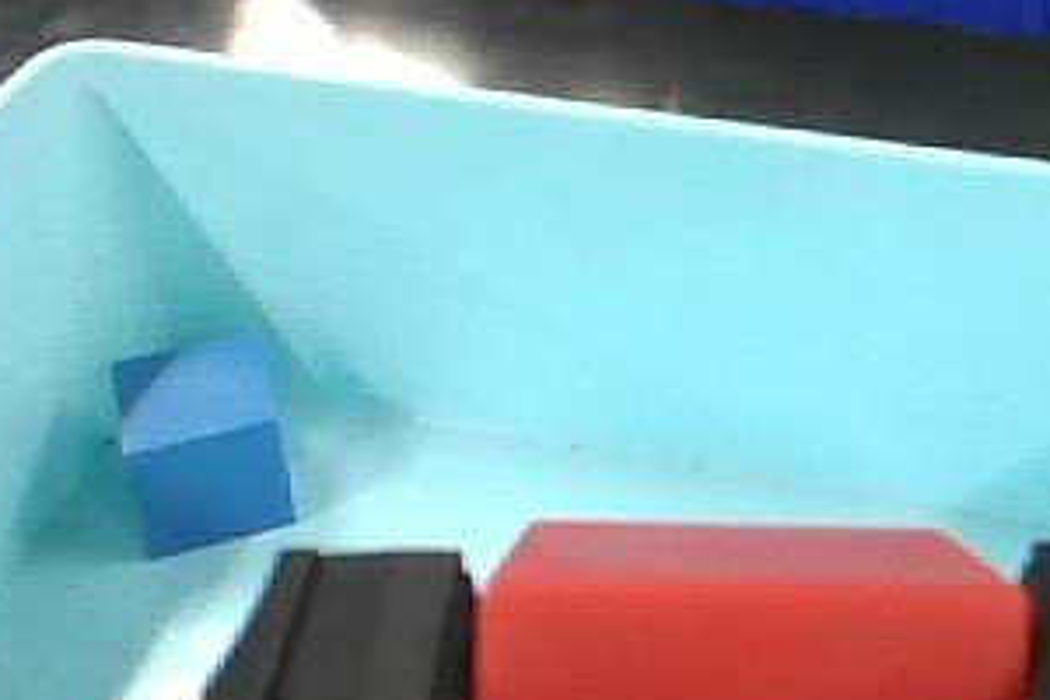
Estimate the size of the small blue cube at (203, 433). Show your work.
Real span ~ 4.6 cm
Opposite edges: (183, 349), (228, 536)
Apparent span = sqrt((228 - 183)**2 + (536 - 349)**2) = 192 px
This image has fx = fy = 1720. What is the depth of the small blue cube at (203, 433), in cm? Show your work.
Distance = focal length * real span / apparent span = 1720 * 4.6 / 192 = 41.2 cm
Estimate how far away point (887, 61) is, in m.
0.611
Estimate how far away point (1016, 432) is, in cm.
41.4
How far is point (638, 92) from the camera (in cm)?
59.2
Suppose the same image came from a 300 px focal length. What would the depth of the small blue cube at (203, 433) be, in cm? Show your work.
Distance = focal length * real span / apparent span = 300 * 4.6 / 192 = 7.2 cm
